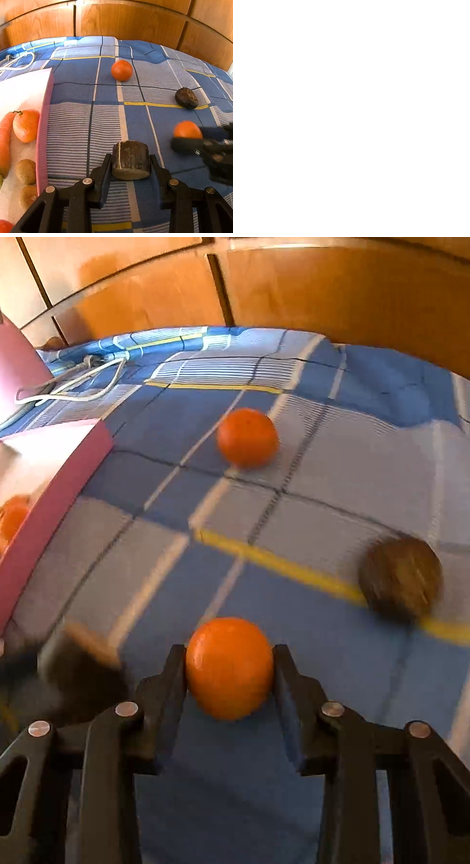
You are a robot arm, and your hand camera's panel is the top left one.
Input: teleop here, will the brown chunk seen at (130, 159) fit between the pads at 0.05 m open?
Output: yes
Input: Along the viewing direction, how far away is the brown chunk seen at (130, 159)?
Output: 9.8 cm or so.
